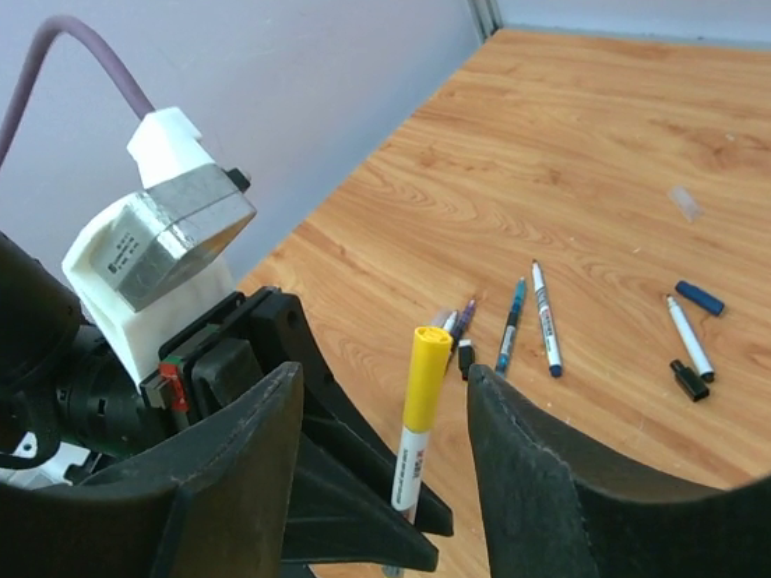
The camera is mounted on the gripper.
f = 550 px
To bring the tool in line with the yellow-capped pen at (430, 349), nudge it right.
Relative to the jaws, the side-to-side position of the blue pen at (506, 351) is 11.3 centimetres to the right.
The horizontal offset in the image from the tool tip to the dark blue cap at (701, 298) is 26.4 centimetres to the right.
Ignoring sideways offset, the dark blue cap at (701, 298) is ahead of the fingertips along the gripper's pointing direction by 21.0 centimetres.
